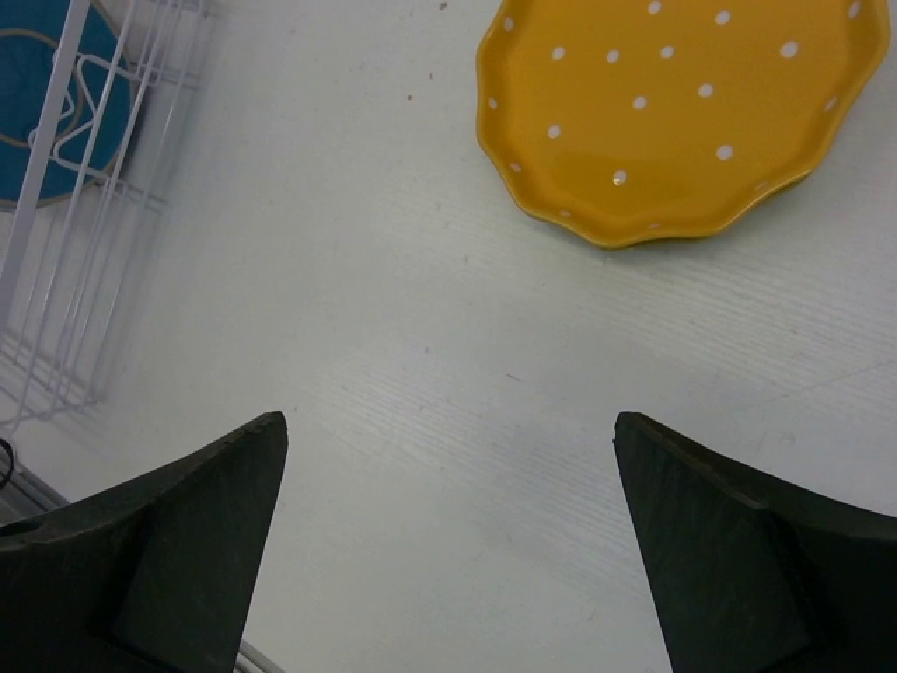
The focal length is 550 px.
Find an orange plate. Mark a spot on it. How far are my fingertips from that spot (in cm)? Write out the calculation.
Where the fingertips would meet: pixel (447, 427), depth: about 14.9 cm
Orange plate: pixel (639, 119), depth: about 28.8 cm
Ahead = object depth - fingertip depth = 28.8 - 14.9 = 13.9 cm
Right of the fingertips: about 9.9 cm
Down from the fingertips: about -13.9 cm
Total distance = sqrt(ahead^2 + right^2 + down^2) = sqrt(13.9^2 + 9.9^2 + (-13.9)^2) = 22.0 cm
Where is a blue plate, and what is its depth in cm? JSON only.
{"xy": [32, 24], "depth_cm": 38.2}
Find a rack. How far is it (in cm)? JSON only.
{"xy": [70, 253], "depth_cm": 52.4}
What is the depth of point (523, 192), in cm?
30.2
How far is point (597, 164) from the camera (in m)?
0.297
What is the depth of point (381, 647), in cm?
36.9
